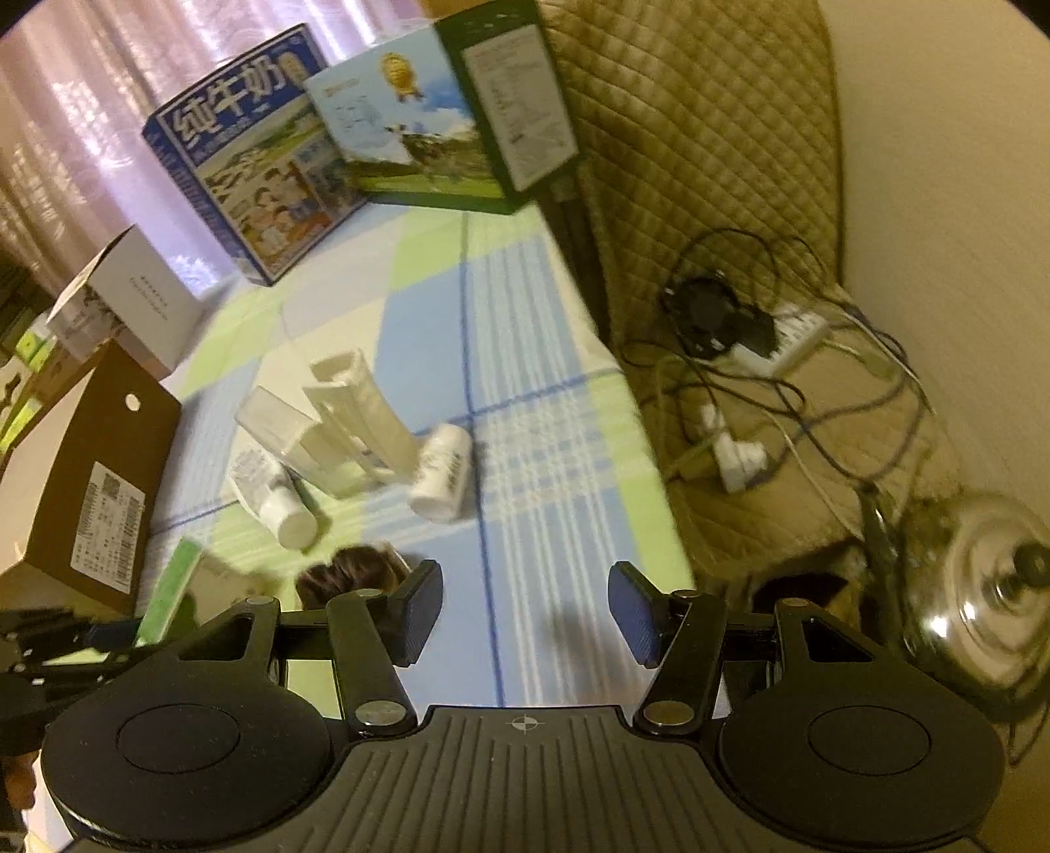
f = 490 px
Can you see the white box?
Answer: yes
Give a pixel on a power strip, and its distance along the optical axis in m.
Answer: (781, 342), 0.611 meters
Find a white plastic holder. Give the pixel, then the depth in m.
Answer: (358, 411), 0.238 meters
